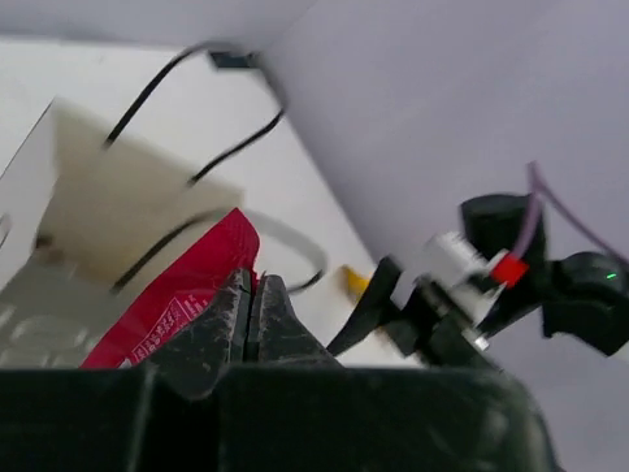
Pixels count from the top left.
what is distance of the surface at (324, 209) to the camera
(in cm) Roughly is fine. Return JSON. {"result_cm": 83}
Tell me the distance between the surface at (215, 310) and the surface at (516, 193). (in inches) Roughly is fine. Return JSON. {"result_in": 30}
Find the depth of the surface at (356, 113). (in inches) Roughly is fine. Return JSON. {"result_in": 34}
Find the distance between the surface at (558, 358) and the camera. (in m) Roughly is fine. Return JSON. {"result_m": 0.82}
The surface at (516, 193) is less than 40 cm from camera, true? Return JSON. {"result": false}
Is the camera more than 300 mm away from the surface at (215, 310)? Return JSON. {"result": false}
